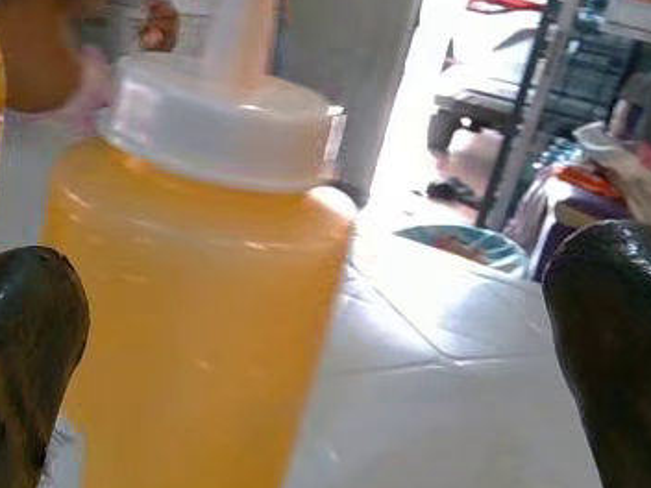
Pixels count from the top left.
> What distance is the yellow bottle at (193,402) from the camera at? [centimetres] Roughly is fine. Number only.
12
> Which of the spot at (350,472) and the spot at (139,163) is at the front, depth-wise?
spot at (139,163)
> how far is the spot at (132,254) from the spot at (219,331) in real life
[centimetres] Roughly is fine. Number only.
2
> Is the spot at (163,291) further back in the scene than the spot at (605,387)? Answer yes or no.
yes
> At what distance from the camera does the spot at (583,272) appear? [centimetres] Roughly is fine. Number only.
9
